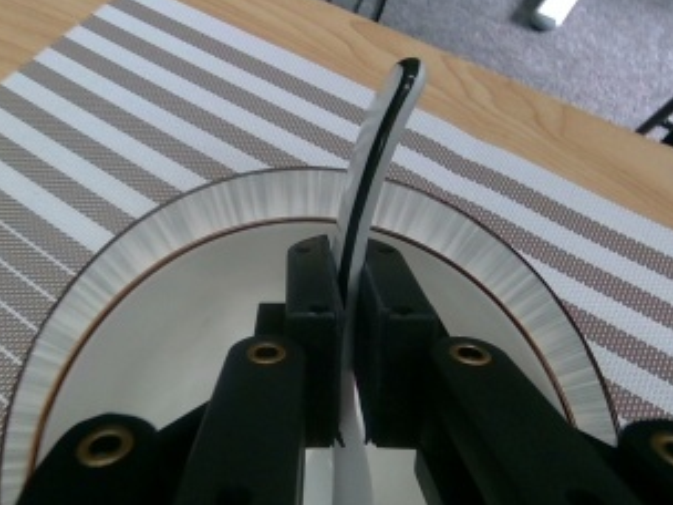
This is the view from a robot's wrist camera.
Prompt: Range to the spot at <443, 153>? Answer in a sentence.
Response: From where the picture was taken, the spot at <443, 153> is about 0.236 m away.

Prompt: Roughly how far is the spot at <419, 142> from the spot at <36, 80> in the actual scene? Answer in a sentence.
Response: Taking depth into account, the spot at <419, 142> and the spot at <36, 80> are 0.199 m apart.

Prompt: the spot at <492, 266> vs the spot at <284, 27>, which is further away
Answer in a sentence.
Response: Of the two, the spot at <492, 266> and the spot at <284, 27>, the farther is the spot at <284, 27>.

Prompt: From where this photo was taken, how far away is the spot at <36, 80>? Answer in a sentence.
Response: Judging by eye, the spot at <36, 80> is 0.236 m from the camera.

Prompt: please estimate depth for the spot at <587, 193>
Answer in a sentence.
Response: The spot at <587, 193> lies at roughly 0.232 m from the camera.

